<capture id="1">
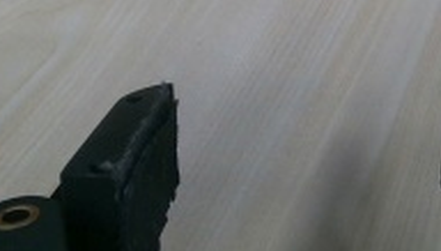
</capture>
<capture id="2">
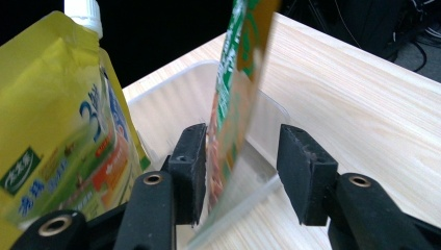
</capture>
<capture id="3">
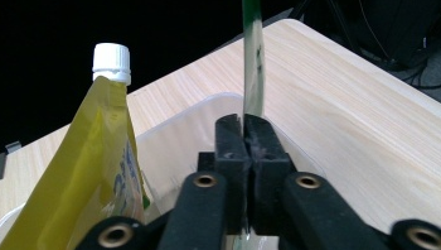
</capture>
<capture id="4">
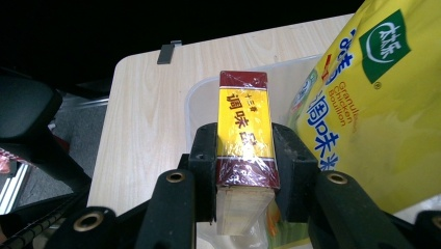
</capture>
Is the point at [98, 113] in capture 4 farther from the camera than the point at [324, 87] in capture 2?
yes

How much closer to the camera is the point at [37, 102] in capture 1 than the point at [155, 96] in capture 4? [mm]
143 millimetres

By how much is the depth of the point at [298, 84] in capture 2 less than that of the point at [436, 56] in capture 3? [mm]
1008 millimetres

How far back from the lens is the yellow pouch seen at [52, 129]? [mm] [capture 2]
104 millimetres

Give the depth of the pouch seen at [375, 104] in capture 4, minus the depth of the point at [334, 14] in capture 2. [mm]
-1074 millimetres

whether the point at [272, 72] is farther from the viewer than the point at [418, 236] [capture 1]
yes

